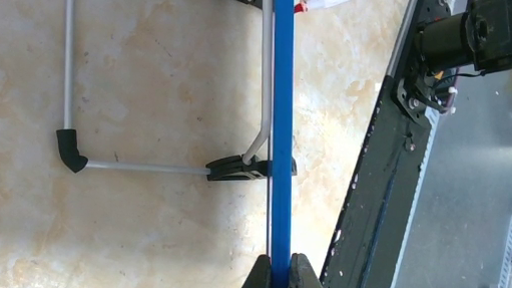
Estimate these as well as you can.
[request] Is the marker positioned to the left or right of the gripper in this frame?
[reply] right
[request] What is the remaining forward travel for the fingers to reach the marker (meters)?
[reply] 0.091
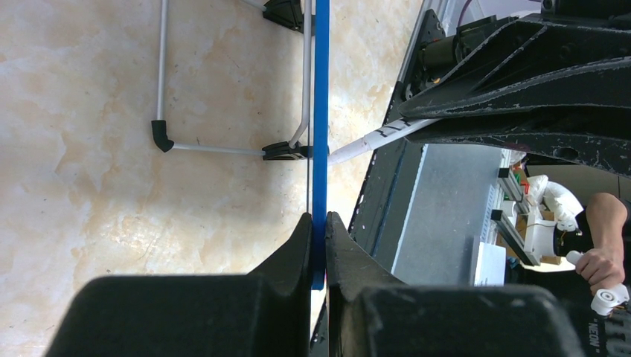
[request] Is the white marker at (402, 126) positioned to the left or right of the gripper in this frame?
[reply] right
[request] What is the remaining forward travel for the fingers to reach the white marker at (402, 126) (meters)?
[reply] 0.058
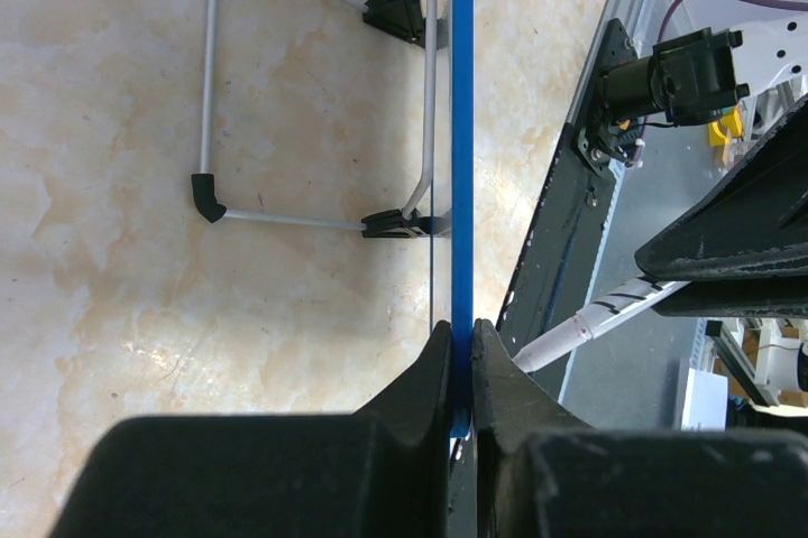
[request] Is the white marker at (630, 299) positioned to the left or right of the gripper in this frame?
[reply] right
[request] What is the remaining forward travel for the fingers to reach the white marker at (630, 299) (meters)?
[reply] 0.006
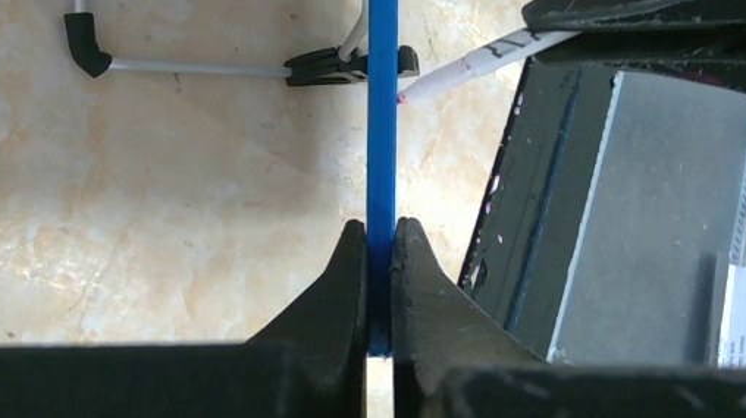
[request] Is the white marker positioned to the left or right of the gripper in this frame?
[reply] right
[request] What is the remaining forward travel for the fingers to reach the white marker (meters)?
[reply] 0.096
